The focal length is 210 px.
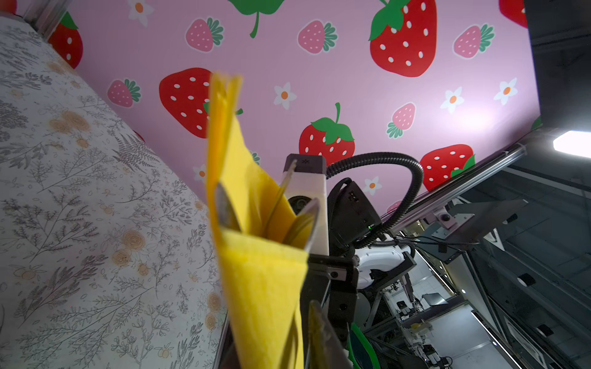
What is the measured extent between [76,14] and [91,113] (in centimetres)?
25.1

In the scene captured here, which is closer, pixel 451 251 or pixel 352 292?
pixel 352 292

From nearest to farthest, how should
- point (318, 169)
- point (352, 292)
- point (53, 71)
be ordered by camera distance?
point (318, 169) < point (352, 292) < point (53, 71)

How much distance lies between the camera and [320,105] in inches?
22.60

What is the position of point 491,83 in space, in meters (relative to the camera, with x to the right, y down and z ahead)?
(0.550, -0.277, 0.554)

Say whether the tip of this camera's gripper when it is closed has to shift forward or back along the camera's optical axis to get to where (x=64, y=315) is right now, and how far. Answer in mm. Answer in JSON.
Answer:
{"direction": "forward", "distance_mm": 163}

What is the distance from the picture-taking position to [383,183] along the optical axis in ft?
2.211

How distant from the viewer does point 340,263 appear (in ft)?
0.574

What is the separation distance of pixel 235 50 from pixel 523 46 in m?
0.726

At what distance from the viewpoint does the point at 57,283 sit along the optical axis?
26.8cm

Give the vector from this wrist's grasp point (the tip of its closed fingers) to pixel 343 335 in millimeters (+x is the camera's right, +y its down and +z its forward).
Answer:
(49, 62, 81)

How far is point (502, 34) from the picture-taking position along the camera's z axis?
20.06 inches

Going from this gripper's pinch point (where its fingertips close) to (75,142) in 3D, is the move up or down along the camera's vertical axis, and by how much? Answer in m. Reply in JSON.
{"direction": "up", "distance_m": 0.144}

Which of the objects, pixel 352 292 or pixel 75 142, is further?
pixel 75 142

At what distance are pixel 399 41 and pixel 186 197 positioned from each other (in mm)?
669

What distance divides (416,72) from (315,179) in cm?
58.7

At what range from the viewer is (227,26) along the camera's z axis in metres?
0.506

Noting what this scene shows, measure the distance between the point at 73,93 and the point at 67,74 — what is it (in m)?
0.056

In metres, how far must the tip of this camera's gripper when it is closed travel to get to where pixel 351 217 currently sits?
0.163

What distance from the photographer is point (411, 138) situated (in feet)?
2.007

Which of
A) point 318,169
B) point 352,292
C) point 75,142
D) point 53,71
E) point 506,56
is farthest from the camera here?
point 506,56

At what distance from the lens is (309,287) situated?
0.149 m

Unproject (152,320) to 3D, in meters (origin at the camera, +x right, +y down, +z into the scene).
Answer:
(-0.219, 0.193, 0.337)

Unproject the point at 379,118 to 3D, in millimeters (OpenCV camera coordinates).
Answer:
(264, -200, 588)

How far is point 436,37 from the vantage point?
511 mm

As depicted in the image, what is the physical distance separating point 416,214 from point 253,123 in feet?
1.930

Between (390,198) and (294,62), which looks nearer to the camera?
(294,62)
